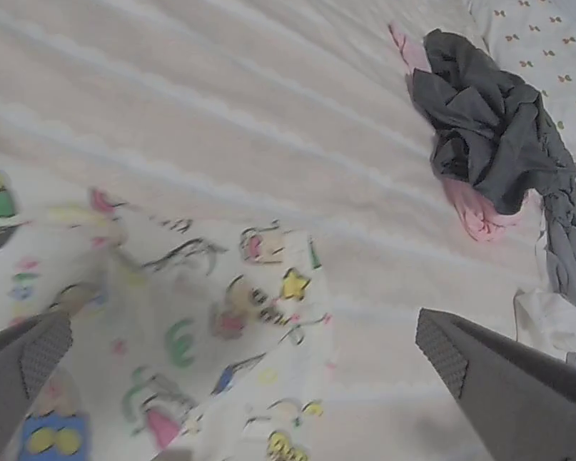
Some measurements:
Question: How far into the scene is the spot at (x=561, y=88), counting from the camera? No need to be exact.
Answer: About 35 inches.

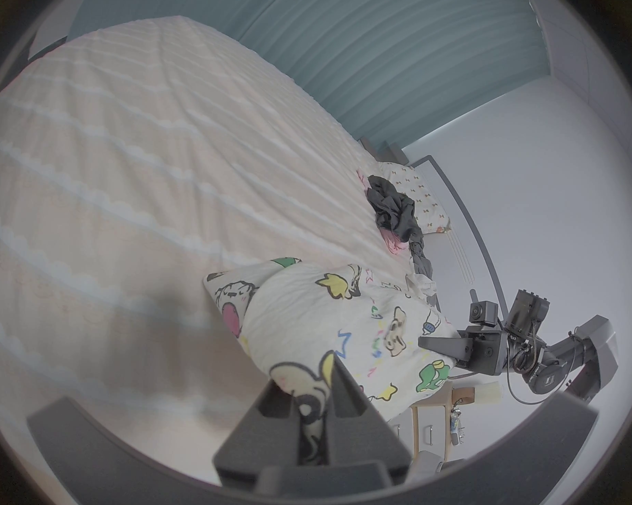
Question: How far into the scene is the spot at (x=335, y=111), counting from the camera? No need to be exact.
Answer: About 49 inches.

